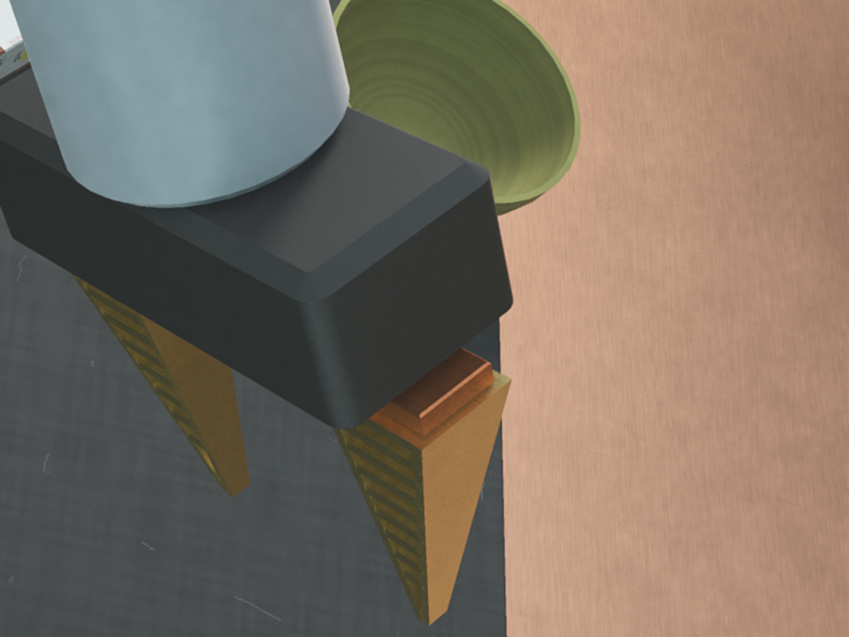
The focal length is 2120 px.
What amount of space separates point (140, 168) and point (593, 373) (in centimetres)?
138.2

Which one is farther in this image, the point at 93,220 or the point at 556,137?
the point at 556,137

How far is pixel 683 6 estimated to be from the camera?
2.097m

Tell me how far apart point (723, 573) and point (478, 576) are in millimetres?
910

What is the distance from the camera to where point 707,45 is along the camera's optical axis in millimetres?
2083

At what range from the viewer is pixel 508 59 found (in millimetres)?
988

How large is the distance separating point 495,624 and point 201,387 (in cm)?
35.1

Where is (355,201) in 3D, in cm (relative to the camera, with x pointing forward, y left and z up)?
(42.9, 1.4, 2.4)

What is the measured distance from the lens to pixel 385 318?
0.427 metres

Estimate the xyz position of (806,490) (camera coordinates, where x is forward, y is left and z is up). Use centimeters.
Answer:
(183.6, -33.1, -14.9)

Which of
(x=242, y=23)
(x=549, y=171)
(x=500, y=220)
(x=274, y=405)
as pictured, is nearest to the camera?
(x=242, y=23)

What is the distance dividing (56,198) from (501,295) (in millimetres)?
105

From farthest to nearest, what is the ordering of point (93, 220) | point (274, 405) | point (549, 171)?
1. point (549, 171)
2. point (274, 405)
3. point (93, 220)

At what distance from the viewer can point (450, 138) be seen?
0.985 m

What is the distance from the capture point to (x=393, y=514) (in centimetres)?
48.2

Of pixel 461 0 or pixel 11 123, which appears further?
pixel 461 0

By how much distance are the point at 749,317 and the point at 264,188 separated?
4.961ft

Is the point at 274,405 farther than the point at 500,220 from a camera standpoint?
No

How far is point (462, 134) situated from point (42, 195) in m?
0.523

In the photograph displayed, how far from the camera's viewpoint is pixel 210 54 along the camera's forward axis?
16.31 inches

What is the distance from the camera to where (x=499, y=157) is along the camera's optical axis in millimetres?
983

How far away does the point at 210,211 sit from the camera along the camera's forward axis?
43.6 cm

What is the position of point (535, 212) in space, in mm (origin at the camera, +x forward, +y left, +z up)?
(1861, -98, 93)
